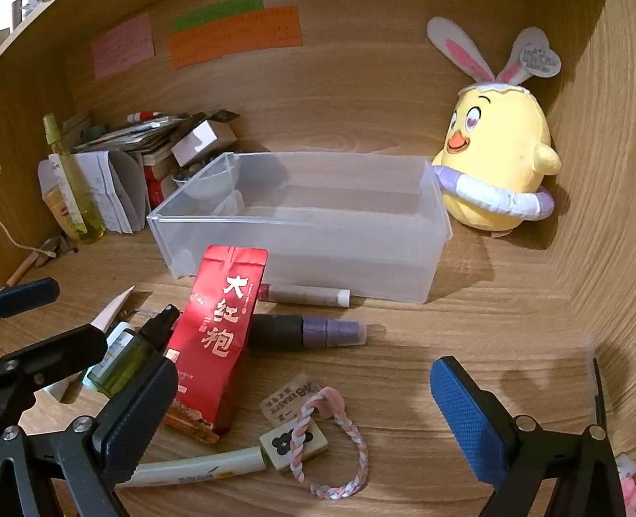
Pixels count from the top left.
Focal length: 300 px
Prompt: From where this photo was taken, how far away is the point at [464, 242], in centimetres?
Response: approx. 31.3 centimetres

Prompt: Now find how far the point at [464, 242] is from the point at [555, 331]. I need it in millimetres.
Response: approx. 146 millimetres

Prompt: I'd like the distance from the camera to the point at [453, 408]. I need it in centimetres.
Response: approx. 8.4 centimetres

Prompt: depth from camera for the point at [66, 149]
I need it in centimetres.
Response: approx. 29.6 centimetres

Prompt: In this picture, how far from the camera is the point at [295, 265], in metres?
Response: approx. 0.249 metres

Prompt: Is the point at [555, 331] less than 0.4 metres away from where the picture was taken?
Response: yes

